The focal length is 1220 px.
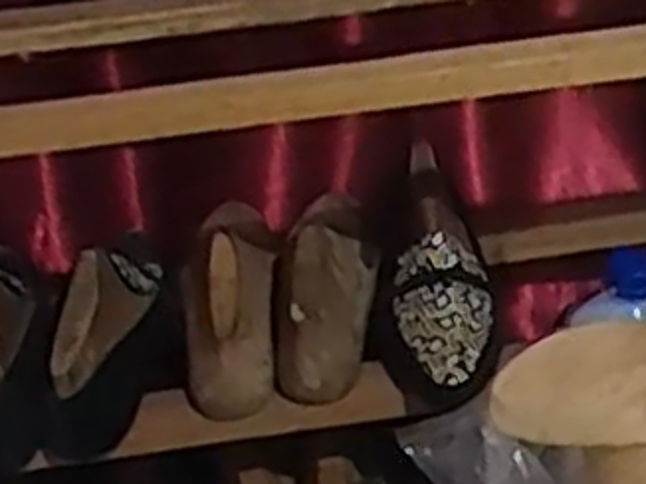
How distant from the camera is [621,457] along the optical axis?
0.574 meters

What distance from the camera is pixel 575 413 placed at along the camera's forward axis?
1.832 ft

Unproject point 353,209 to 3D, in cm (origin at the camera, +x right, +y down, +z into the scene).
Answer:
(2.6, -2.7, 103.1)

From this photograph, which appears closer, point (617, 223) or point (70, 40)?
point (70, 40)

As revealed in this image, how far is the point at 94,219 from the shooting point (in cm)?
106.4

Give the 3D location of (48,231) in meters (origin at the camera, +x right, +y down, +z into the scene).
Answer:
(-0.222, -0.008, 1.017)

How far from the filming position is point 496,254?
982 mm

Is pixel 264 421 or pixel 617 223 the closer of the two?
pixel 264 421

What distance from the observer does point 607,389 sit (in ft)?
1.840

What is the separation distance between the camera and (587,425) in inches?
21.82

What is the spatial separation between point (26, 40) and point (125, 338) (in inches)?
8.21

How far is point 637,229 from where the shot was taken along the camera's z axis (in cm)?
100.8

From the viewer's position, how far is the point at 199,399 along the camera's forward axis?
2.692ft

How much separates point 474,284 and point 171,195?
0.380m

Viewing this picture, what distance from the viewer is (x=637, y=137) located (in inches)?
41.55

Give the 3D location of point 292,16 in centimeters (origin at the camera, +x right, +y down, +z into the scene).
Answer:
(-2.0, -15.1, 83.5)

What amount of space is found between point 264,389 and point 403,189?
0.228m

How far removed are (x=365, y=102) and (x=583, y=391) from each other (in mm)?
214

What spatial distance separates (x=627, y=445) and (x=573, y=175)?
54.9 centimetres

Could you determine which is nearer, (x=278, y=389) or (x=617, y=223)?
(x=278, y=389)

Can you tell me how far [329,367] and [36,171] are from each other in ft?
1.065
